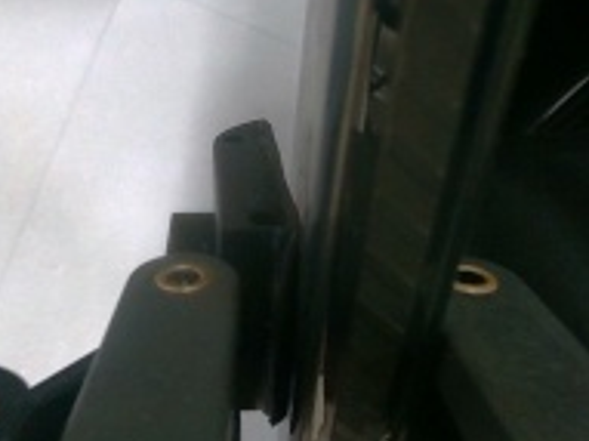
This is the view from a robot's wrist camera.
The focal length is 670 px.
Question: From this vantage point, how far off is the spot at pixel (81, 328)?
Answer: 17.7 centimetres

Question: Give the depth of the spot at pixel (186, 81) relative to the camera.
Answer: 24.6 centimetres

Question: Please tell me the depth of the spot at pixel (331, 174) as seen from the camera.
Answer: 6.6 centimetres

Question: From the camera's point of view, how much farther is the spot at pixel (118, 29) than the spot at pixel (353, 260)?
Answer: 17.9 centimetres

